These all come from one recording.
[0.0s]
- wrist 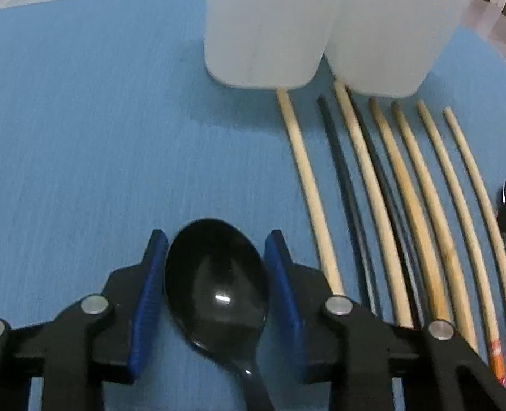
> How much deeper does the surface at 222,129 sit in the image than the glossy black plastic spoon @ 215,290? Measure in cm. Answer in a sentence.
The difference in camera distance, the surface at 222,129 minus the glossy black plastic spoon @ 215,290, is 5.7 cm.
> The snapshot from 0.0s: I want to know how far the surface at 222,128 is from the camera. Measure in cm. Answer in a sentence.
From the lens, the surface at 222,128 is about 16.1 cm away.
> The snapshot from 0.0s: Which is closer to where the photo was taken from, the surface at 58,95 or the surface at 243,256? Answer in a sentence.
When the surface at 58,95 and the surface at 243,256 are compared by distance to the camera, the closer is the surface at 243,256.
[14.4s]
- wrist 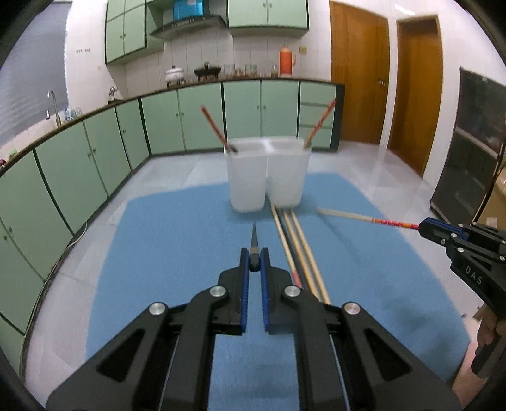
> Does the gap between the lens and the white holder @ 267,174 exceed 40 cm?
No
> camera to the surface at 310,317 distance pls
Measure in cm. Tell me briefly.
The surface at 310,317 sits 6.2 cm from the camera.
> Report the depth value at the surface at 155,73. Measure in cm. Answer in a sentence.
The image puts the surface at 155,73 at a depth of 181.7 cm.
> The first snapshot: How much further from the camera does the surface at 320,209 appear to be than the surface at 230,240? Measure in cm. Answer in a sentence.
The extra depth of the surface at 320,209 over the surface at 230,240 is 3.0 cm.
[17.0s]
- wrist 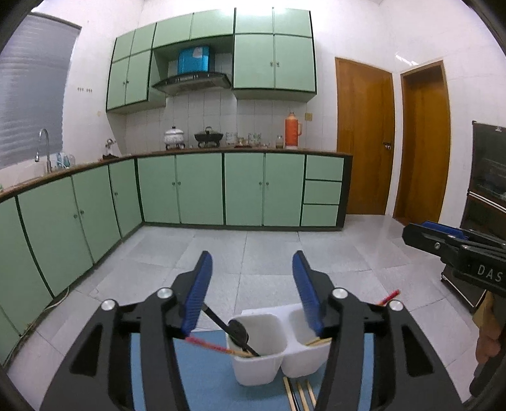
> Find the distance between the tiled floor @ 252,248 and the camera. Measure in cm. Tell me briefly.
The depth at the tiled floor @ 252,248 is 159.1 cm.
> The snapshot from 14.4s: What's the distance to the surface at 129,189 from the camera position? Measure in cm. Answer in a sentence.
Relative to the camera, the surface at 129,189 sits at a depth of 145.2 cm.
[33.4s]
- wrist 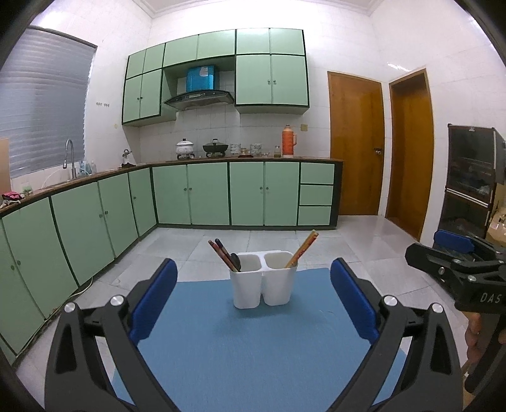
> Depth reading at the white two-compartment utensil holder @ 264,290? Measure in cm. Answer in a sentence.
The depth of the white two-compartment utensil holder @ 264,290 is 41.3 cm.
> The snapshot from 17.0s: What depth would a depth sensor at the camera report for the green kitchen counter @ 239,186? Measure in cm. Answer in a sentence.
Looking through the camera, the green kitchen counter @ 239,186 is about 177.8 cm away.
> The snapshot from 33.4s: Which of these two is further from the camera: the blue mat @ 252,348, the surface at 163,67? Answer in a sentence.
Between the blue mat @ 252,348 and the surface at 163,67, the greater distance from the camera belongs to the surface at 163,67.
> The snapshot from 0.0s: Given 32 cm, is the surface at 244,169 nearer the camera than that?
Yes
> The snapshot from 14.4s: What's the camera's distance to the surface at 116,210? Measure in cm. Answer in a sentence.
Looking through the camera, the surface at 116,210 is about 120.2 cm away.
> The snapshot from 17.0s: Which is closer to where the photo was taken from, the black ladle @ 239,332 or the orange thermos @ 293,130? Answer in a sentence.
Out of the black ladle @ 239,332 and the orange thermos @ 293,130, closest to the camera is the black ladle.
